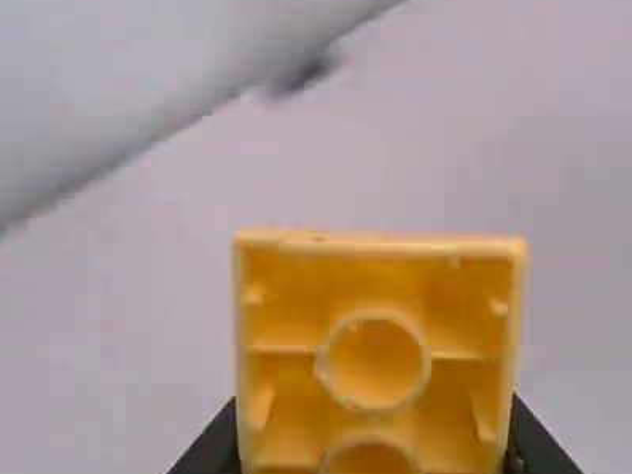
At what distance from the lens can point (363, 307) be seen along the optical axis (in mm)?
74

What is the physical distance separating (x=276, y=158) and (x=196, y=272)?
110 millimetres

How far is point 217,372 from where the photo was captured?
0.36 m

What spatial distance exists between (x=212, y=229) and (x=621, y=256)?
26.7cm

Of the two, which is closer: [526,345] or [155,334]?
[526,345]

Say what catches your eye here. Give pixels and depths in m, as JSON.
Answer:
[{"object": "block", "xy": [374, 392], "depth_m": 0.074}]

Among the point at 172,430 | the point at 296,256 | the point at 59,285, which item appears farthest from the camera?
the point at 59,285

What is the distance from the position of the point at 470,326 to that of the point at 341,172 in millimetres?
379

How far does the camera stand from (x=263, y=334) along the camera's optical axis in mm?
76

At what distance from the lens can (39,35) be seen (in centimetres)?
39.3

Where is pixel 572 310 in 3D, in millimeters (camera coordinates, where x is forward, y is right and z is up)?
(357, 151, -44)

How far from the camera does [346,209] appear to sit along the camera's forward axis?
42.7cm

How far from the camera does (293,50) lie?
54.3 centimetres

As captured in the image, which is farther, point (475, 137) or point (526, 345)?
point (475, 137)

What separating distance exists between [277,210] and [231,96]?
0.14 metres

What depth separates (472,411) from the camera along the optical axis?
0.252ft

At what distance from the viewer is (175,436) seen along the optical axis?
0.34 meters

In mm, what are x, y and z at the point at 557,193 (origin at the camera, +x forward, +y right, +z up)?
(411, 165, 30)
